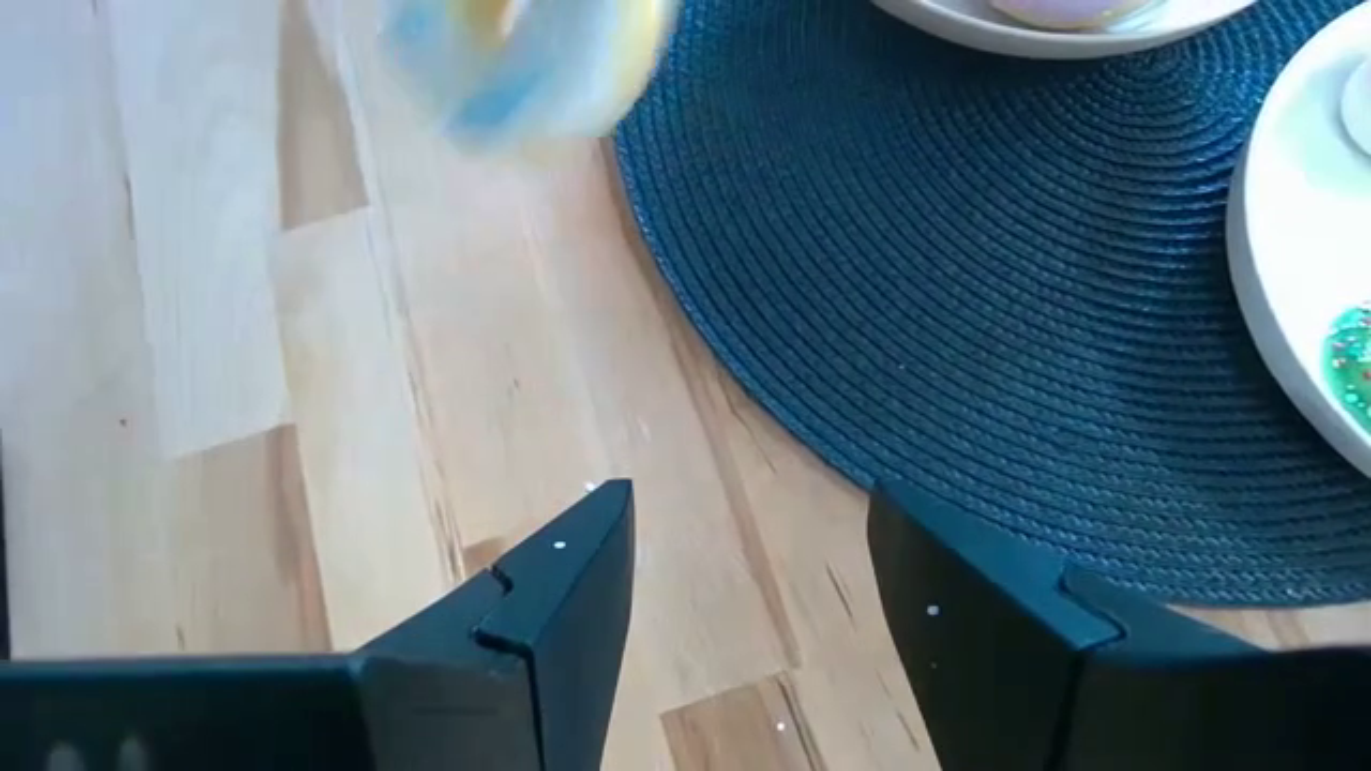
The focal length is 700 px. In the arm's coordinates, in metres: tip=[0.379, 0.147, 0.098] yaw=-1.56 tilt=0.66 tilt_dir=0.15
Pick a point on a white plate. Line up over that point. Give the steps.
White plate: pixel (1301, 183)
Spot straight below the gripper: (767, 552)
Offset right in the picture ≈ 0.176 m
Offset up in the picture ≈ 0.116 m
Picture right, in the arm's axes = (cos(yaw), sin(yaw)) = (cos(-1.56), sin(-1.56)) = (0.011, -1.000)
Picture up, in the arm's axes = (-sin(yaw), cos(yaw)) = (1.000, 0.011)
Move = offset right × picture right + offset up × picture up = 0.176 × (0.011, -1.000) + 0.116 × (1.000, 0.011) = (0.118, -0.175) m
Target = tip + move = (0.379, 0.147) + (0.118, -0.175) = (0.497, -0.028) m
Distance to move = √(0.118² + (-0.175)²) = 0.211 m
Already lined up (within 0.02 m)? 0.211 ≥ 0.02, so no
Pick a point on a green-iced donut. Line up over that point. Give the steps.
Green-iced donut: pixel (1339, 350)
Spot straight below the gripper: (767, 552)
Offset right in the picture ≈ 0.167 m
Offset up in the picture ≈ 0.055 m
Picture right, in the arm's axes = (cos(yaw), sin(yaw)) = (cos(-1.56), sin(-1.56)) = (0.011, -1.000)
Picture up, in the arm's axes = (-sin(yaw), cos(yaw)) = (1.000, 0.011)
Move = offset right × picture right + offset up × picture up = 0.167 × (0.011, -1.000) + 0.055 × (1.000, 0.011) = (0.057, -0.166) m
Target = tip + move = (0.379, 0.147) + (0.057, -0.166) = (0.436, -0.019) m
Distance to move = √(0.057² + (-0.166)²) = 0.176 m
Already lined up (within 0.02 m)? 0.176 ≥ 0.02, so no
